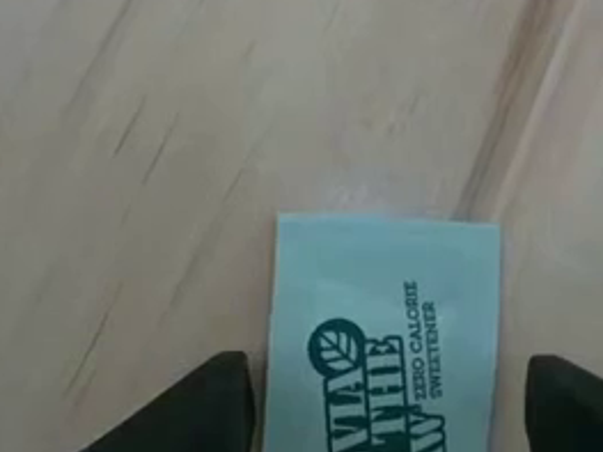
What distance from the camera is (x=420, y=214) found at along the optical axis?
95mm

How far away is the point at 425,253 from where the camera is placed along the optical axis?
0.311ft

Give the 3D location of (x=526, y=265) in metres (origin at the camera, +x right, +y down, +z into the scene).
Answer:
(0.030, 0.005, 0.097)

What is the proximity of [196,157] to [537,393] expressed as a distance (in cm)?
5.4

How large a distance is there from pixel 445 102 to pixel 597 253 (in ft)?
0.096

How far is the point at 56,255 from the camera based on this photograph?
8.9 cm

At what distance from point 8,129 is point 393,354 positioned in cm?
5.4

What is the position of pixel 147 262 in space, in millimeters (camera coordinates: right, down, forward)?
(-19, 5, 90)

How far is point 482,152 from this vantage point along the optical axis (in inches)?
3.76

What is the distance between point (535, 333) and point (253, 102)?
0.048 meters

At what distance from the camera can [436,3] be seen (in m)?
0.094

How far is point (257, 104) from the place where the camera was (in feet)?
0.299

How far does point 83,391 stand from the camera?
90mm

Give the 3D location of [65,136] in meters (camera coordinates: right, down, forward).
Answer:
(-0.028, -0.010, 0.088)

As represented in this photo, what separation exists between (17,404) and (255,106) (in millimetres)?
46

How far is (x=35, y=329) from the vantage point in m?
0.089

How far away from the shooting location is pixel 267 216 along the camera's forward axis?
0.302 feet
